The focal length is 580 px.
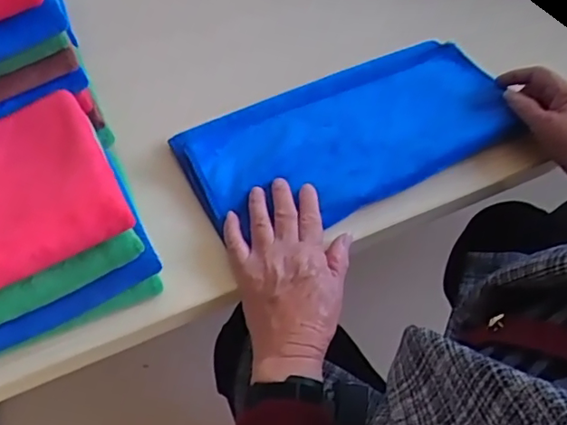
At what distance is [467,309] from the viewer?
15.69 inches

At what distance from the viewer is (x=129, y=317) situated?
1.558ft

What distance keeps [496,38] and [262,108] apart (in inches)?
13.98

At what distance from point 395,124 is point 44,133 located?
0.337 m

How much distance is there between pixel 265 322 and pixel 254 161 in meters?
0.168

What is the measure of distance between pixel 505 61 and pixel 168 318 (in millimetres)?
591

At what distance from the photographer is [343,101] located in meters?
0.624

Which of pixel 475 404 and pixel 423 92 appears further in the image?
pixel 423 92

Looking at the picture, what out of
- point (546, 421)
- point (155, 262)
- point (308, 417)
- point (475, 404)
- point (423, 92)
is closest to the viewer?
point (546, 421)

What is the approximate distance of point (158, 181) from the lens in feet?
1.876

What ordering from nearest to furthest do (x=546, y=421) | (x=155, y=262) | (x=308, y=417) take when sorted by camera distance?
(x=546, y=421)
(x=308, y=417)
(x=155, y=262)

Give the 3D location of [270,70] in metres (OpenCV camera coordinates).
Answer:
(-0.022, -0.235, 0.950)

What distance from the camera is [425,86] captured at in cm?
63.6

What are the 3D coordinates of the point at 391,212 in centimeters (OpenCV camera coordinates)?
(10.3, 0.0, 54.6)

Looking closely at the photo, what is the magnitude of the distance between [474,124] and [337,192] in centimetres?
17.3

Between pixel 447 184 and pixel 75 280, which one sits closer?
pixel 75 280

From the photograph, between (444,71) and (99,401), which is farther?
(99,401)

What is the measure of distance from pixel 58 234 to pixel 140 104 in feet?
2.209

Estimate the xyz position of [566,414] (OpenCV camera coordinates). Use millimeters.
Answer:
(95, 68, 195)

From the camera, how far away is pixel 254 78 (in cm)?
96.4

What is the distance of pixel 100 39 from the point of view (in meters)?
0.891

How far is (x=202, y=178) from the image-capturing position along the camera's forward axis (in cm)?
54.7

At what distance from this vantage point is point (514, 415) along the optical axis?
0.722ft
